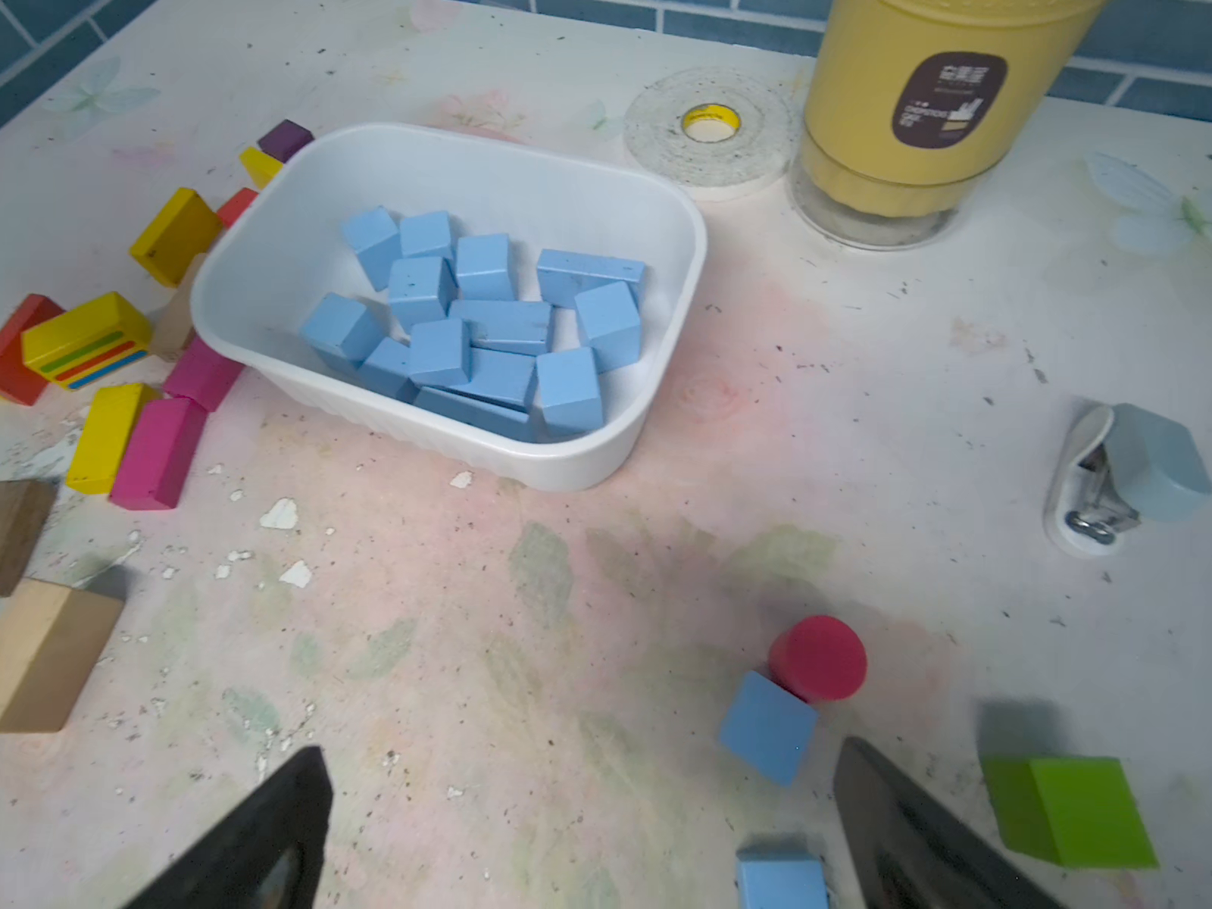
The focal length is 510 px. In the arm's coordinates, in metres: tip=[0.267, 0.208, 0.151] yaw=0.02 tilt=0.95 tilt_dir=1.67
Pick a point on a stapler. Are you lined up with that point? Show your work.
Stapler: at (1126, 479)
Where the gripper would land, going straight down: (606, 761)
Gap right in the image ≈ 0.217 m
Gap up in the image ≈ 0.098 m
Image right, in the arm's axes = (cos(yaw), sin(yaw)) = (cos(0.02), sin(0.02)) = (1.000, 0.020)
Image up, in the arm's axes = (-sin(yaw), cos(yaw)) = (-0.020, 1.000)
Move = gap right × image right + gap up × image up = 0.217 × (1.000, 0.020) + 0.098 × (-0.020, 1.000) = (0.215, 0.102) m
Goal = tip + move = (0.267, 0.208) + (0.215, 0.102) = (0.482, 0.310) m
Distance to move = √(0.215² + 0.102²) = 0.238 m
Lined up (within 0.02 m)? 0.238 ≥ 0.02, so no
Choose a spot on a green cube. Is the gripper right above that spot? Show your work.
Green cube: at (1071, 810)
Where the gripper would land, going straight down: (606, 761)
Gap right in the image ≈ 0.162 m
Gap up in the image ≈ -0.012 m
Image right, in the arm's axes = (cos(yaw), sin(yaw)) = (cos(0.02), sin(0.02)) = (1.000, 0.020)
Image up, in the arm's axes = (-sin(yaw), cos(yaw)) = (-0.020, 1.000)
Move = gap right × image right + gap up × image up = 0.162 × (1.000, 0.020) + (-0.012) × (-0.020, 1.000) = (0.162, -0.009) m
Goal = tip + move = (0.267, 0.208) + (0.162, -0.009) = (0.429, 0.199) m
Distance to move = √(0.162² + (-0.009)²) = 0.162 m
Lined up (within 0.02 m)? 0.162 ≥ 0.02, so no
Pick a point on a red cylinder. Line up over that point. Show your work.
Red cylinder: at (819, 658)
Where the gripper would land, going straight down: (606, 761)
Gap right in the image ≈ 0.086 m
Gap up in the image ≈ 0.034 m
Image right, in the arm's axes = (cos(yaw), sin(yaw)) = (cos(0.02), sin(0.02)) = (1.000, 0.020)
Image up, in the arm's axes = (-sin(yaw), cos(yaw)) = (-0.020, 1.000)
Move = gap right × image right + gap up × image up = 0.086 × (1.000, 0.020) + 0.034 × (-0.020, 1.000) = (0.085, 0.036) m
Goal = tip + move = (0.267, 0.208) + (0.085, 0.036) = (0.352, 0.244) m
Distance to move = √(0.085² + 0.036²) = 0.092 m
Lined up before moving (within 0.02 m)? 0.092 ≥ 0.02, so no
